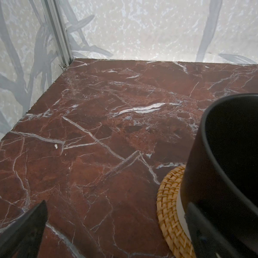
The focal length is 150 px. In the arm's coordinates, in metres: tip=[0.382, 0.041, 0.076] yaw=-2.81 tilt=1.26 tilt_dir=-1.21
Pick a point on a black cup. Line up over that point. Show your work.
Black cup: pixel (257, 167)
Going straight down, the gripper lands at: (120, 237)
Gap right in the picture: about 0.115 m
Gap up in the picture: about 0.030 m
Picture right, in the arm's axes = (cos(yaw), sin(yaw)) = (cos(-2.81), sin(-2.81)) = (-0.946, -0.326)
Picture up, in the arm's axes = (-sin(yaw), cos(yaw)) = (0.326, -0.946)
Move = gap right * picture right + gap up * picture up = 0.115 * (-0.946, -0.326) + 0.030 * (0.326, -0.946) = (-0.099, -0.066) m
Target = tip + move = (0.382, 0.041) + (-0.099, -0.066) = (0.283, -0.025) m
Length of the move = sqrt((-0.099)^2 + (-0.066)^2) = 0.119 m
Lined up before the move (within 0.02 m)? 0.119 >= 0.02, so no
